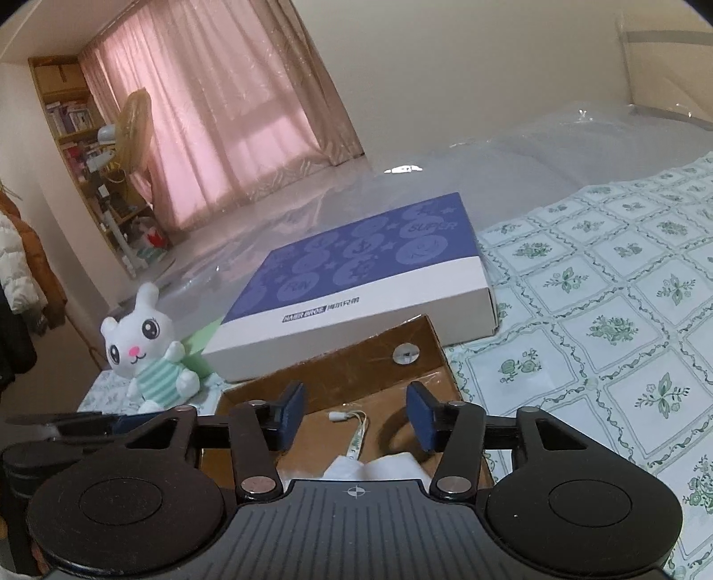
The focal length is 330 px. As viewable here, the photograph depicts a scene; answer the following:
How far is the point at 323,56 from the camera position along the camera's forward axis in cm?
86.0

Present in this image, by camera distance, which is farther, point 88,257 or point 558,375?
point 88,257

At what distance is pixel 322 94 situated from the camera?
1.469m

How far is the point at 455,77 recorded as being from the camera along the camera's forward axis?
0.885 meters

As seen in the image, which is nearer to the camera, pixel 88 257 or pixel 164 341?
pixel 164 341

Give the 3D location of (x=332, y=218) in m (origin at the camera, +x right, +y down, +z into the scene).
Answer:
(-0.055, -0.217, 0.785)

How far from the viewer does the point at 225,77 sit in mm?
1452

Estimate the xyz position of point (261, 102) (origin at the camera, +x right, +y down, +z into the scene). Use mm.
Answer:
(-522, -1150, 1554)

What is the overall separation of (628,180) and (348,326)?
549mm

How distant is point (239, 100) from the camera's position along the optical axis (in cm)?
153.2

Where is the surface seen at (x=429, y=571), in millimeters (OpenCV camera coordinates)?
(11, 38, 36)

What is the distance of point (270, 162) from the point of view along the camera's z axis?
5.698 feet

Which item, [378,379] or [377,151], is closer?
[378,379]

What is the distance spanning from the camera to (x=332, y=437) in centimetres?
28.9

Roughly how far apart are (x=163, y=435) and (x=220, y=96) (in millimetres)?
2027

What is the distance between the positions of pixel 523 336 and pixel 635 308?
0.402 feet

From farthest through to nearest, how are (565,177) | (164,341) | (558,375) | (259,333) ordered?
1. (565,177)
2. (164,341)
3. (259,333)
4. (558,375)

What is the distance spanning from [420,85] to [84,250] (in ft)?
5.595

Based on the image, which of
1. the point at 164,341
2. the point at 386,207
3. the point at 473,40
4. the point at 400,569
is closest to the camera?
the point at 400,569

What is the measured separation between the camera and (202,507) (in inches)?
1.85

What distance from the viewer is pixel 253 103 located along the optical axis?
155.0 centimetres

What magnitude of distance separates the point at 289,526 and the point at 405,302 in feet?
0.882

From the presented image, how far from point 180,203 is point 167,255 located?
40.0cm
